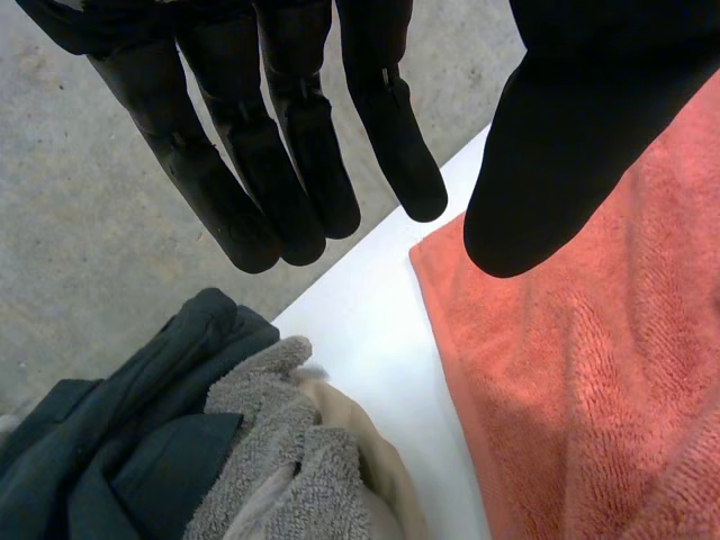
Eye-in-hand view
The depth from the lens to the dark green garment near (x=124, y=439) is 23.4 centimeters.
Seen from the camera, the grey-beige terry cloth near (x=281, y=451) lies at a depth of 23.0 centimeters.
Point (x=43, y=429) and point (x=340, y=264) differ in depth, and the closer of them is point (x=43, y=429).
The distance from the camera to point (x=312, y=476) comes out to 20.2 centimeters.
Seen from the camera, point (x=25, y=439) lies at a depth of 35.0 centimeters.
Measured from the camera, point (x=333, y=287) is 52.6 centimeters away.
